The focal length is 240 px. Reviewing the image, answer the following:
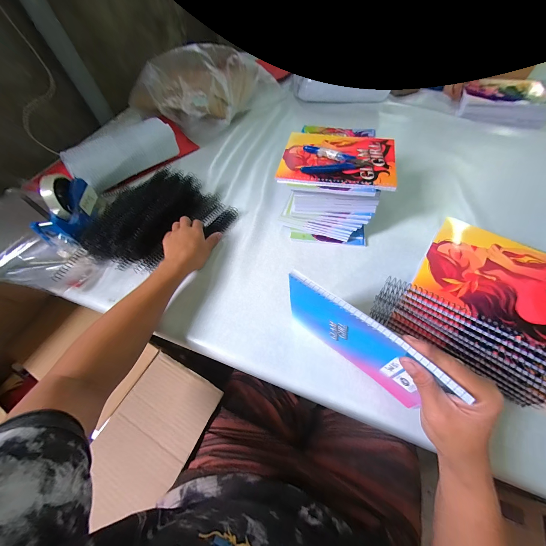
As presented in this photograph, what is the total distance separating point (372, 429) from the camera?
0.431m

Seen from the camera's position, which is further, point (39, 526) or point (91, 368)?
point (91, 368)

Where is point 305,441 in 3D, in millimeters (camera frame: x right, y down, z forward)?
(62, 315, 447)

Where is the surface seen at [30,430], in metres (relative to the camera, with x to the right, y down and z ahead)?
(-0.201, 0.130, 0.198)

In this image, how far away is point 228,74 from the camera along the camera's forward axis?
28.66 inches

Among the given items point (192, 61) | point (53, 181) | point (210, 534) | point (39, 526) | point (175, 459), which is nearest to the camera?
point (39, 526)

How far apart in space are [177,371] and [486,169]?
852 mm

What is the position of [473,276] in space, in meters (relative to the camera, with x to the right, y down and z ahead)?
(0.255, 0.004, 0.303)

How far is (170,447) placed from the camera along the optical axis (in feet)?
1.377

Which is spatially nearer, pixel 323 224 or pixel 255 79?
pixel 323 224

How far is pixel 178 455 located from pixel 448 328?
47.0cm

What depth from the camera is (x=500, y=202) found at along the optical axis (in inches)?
19.99

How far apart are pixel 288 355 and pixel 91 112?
1.072 m

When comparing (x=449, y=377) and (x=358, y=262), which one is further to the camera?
(x=358, y=262)

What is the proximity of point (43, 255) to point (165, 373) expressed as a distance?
0.325 meters

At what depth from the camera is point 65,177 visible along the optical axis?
0.491 metres

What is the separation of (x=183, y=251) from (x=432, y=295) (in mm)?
374

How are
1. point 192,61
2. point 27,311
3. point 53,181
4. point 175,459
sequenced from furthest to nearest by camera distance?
point 192,61 > point 27,311 > point 53,181 > point 175,459

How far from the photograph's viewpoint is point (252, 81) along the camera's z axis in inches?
28.77

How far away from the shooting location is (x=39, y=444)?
0.628ft

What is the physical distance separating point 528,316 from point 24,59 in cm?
118.9

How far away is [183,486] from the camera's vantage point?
36.1 centimetres

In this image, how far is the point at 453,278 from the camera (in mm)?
303
